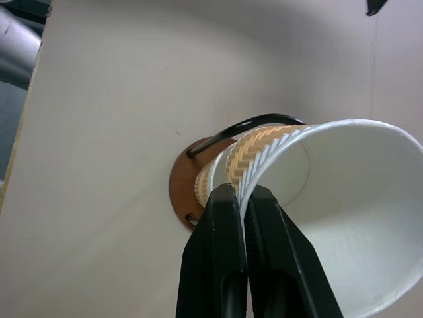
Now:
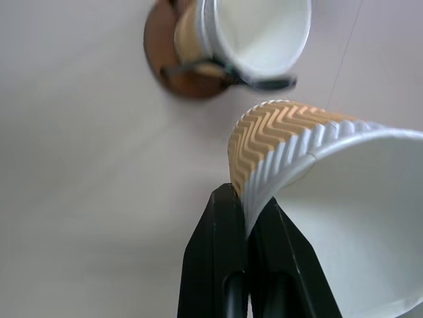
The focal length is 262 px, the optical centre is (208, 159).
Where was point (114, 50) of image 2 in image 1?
[143, 203]
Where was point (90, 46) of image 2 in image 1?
[123, 203]
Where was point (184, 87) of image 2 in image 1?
hidden
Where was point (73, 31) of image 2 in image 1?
[108, 194]
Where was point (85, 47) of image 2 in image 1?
[118, 205]
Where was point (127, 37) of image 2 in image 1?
[155, 189]
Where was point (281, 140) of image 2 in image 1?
moved
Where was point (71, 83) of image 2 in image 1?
[106, 240]
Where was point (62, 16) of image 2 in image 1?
[99, 185]
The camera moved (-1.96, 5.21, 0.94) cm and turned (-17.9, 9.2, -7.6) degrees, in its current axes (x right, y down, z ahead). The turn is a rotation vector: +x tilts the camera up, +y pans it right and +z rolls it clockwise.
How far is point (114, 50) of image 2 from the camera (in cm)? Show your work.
In image 1: (143, 203)
Lens distortion: small
With the camera's turn undone = (143, 203) rotated by (17.9, -9.2, 7.6) degrees = (96, 108)
Parallax in y = 108 − 50 = 58 px
Pixels from centre = 108 − 159 = -51 px
Depth = (focal length × move down − pixels from centre × move ahead) / parallax = (262 × 5.21 − (-51) × 0.94) / 58 = (1365.02 − (-47.94)) / 58 = 1412.96 / 58 = 24.4 cm
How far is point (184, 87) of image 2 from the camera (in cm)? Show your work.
In image 1: hidden, so can't triangulate
Depth ≈ 27.3 cm
